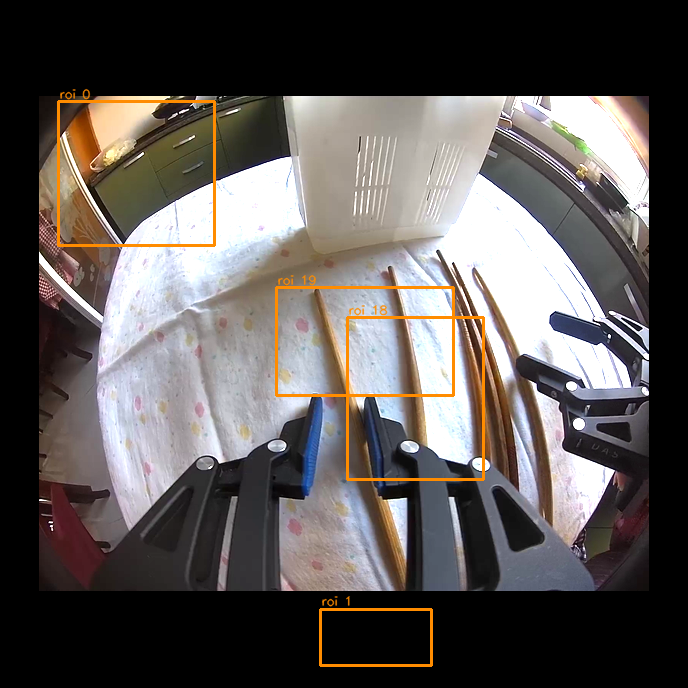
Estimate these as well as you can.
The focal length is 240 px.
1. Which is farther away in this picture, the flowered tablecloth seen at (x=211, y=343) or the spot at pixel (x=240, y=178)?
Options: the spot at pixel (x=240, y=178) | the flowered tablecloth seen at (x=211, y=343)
the spot at pixel (x=240, y=178)
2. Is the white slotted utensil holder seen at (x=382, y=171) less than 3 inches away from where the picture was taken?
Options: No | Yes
No
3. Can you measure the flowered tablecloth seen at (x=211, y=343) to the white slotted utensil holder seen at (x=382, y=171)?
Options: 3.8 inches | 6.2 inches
6.2 inches
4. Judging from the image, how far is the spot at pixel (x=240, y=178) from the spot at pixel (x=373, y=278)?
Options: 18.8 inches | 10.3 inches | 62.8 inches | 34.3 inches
10.3 inches
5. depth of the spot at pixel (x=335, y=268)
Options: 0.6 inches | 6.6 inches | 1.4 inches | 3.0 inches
6.6 inches
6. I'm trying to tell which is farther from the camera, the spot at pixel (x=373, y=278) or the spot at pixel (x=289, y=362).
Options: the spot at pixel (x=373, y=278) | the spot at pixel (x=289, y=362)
the spot at pixel (x=373, y=278)
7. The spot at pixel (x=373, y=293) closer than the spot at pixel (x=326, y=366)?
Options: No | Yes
No
